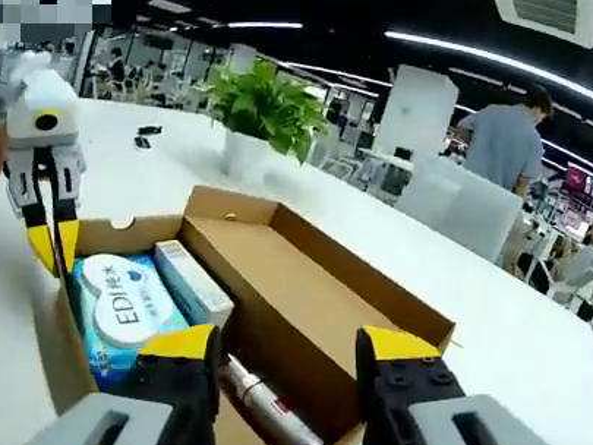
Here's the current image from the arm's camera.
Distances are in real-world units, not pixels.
1. Please determine how far apart pixel (92, 277) and pixel (327, 267) are. Write numbers in words.
Twenty-eight centimetres
2. i need the depth for pixel (92, 277)
Write numbers in words.
Twenty-three centimetres
3. Estimate how far from the lens pixel (377, 88) is. Write numbers in words.
Five hundred ten centimetres
4. i need the depth for pixel (357, 122)
Write numbers in words.
Five hundred twenty-nine centimetres
5. Pixel (327, 267) or pixel (289, 284): which one is nearer the camera?
Pixel (289, 284)
